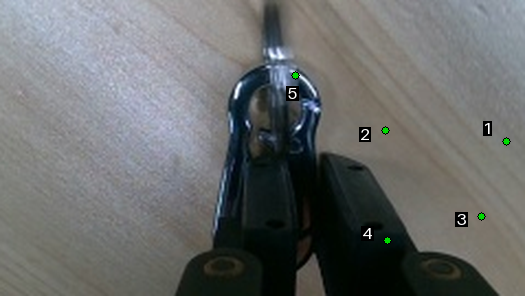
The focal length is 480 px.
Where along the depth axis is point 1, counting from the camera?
~103 millimetres
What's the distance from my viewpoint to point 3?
~108 millimetres
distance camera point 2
~102 millimetres
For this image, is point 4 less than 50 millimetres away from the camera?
no
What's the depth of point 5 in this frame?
~93 millimetres
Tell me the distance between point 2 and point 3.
~31 millimetres
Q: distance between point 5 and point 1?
~49 millimetres
